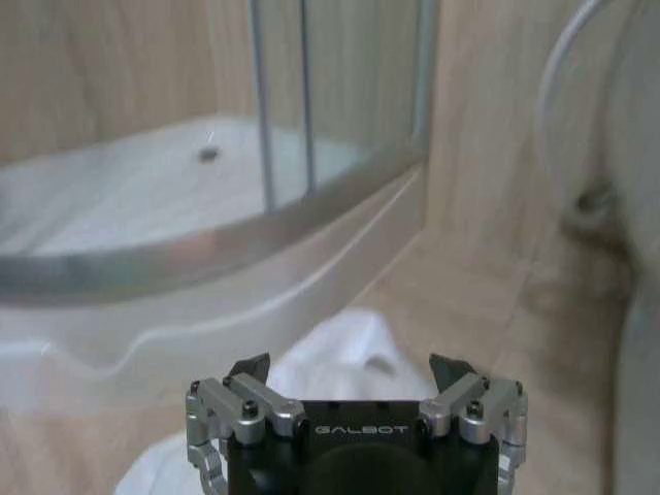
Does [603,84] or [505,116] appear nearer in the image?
[603,84]

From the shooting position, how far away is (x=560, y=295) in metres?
0.71

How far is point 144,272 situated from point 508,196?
769mm

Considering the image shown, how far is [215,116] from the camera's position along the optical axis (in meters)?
1.30

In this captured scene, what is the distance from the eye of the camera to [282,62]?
1.784 feet

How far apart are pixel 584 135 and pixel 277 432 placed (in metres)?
0.78

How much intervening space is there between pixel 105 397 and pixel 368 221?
0.55m

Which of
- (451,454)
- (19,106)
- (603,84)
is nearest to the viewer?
(451,454)

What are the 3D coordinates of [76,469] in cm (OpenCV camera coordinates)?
(-38.1, 24.0, 48.8)

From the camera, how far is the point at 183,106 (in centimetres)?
122.7

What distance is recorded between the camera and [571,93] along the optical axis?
2.143 ft

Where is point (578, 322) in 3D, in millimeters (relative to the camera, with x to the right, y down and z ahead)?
(477, 102, 651)

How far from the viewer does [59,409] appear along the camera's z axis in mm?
553

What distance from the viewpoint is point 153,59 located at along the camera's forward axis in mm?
1118

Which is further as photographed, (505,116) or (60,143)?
(60,143)

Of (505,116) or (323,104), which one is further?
(505,116)

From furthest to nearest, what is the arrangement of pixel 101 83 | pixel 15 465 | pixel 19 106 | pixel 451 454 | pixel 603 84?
1. pixel 101 83
2. pixel 19 106
3. pixel 603 84
4. pixel 15 465
5. pixel 451 454

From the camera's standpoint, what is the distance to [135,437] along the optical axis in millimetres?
520

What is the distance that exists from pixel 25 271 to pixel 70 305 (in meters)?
0.08

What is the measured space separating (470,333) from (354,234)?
0.909 feet

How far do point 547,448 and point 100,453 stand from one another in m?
0.66

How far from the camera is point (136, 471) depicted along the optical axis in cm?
45.6

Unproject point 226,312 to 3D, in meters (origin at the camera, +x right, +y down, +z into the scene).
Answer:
(-0.182, 0.075, 0.560)
